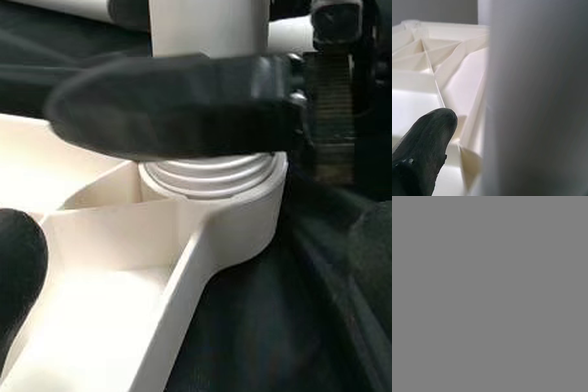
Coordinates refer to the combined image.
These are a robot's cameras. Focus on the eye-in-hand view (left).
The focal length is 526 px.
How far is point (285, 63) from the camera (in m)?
0.126
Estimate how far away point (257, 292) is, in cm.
19.2
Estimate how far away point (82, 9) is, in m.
0.371
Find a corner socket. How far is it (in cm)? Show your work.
Position in the image: (219, 194)
Opposite edges: (145, 183), (271, 174)
Apparent size = sqrt((271 - 145)^2 + (183 - 174)^2) = 126 px
True size ≈ 4.5 cm
Depth = focal length * true size / apparent size = 526 * 4.5 / 126 = 18.8 cm
